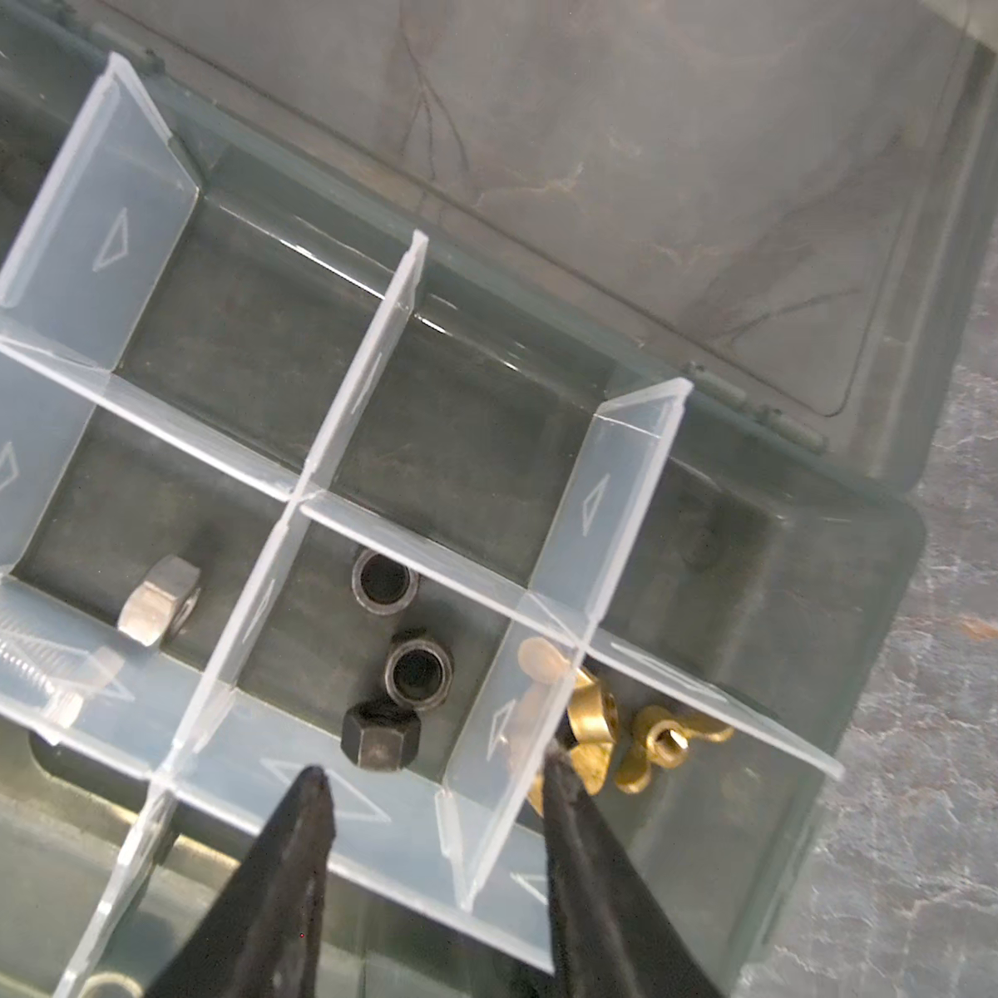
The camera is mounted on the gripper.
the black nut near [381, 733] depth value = 6 inches
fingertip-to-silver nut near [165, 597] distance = 4 inches
